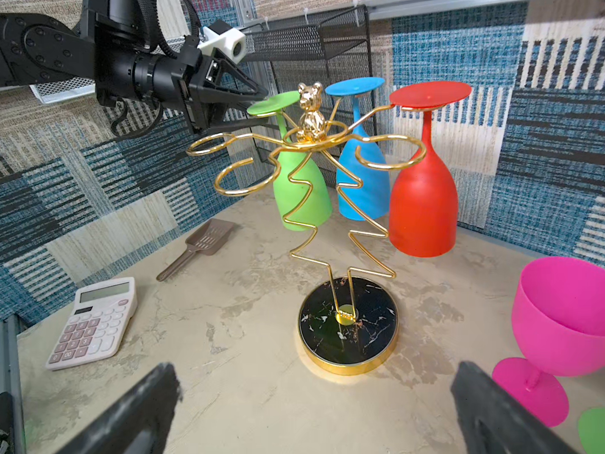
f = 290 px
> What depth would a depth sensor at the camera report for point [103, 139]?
About 65.1 centimeters.
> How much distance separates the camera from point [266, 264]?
60.2 centimeters, roughly.
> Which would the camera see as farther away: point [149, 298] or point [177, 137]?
Point [177, 137], I'd say.
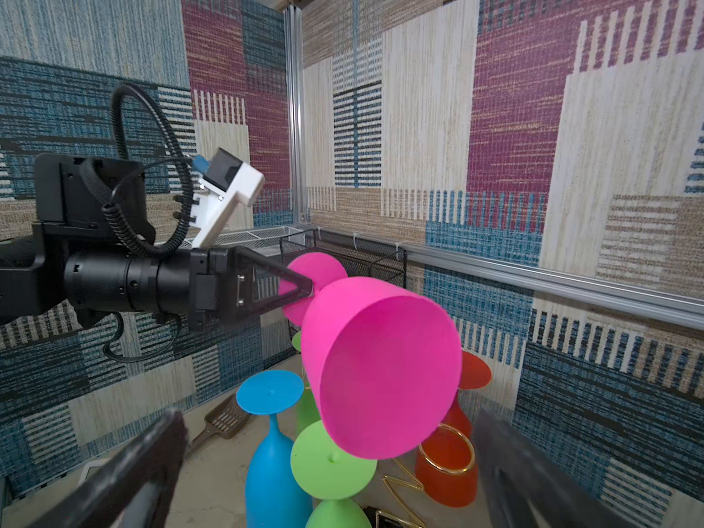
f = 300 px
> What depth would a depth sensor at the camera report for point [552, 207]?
About 50.5 centimeters.
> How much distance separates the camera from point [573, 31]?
43.6 centimeters, roughly.
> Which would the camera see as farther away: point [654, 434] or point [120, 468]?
Point [654, 434], I'd say.
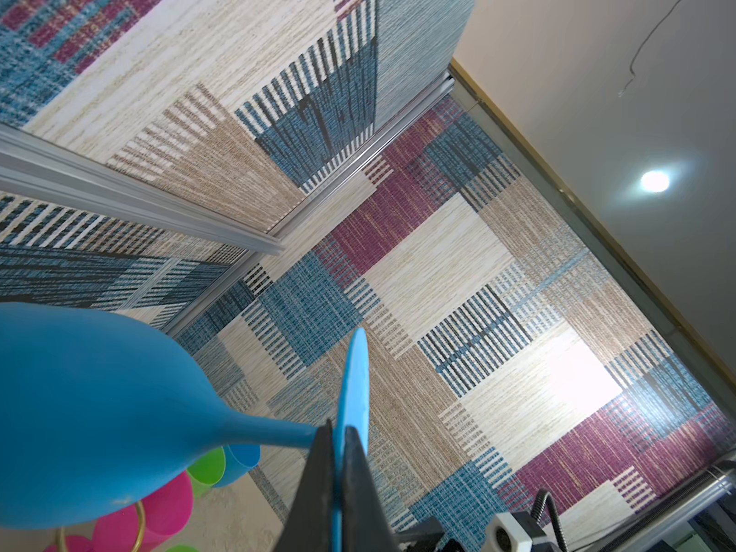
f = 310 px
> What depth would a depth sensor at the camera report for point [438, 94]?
About 75.4 centimeters.
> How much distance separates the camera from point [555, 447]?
77.3 centimeters, roughly.
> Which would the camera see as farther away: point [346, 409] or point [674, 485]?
Point [674, 485], I'd say.
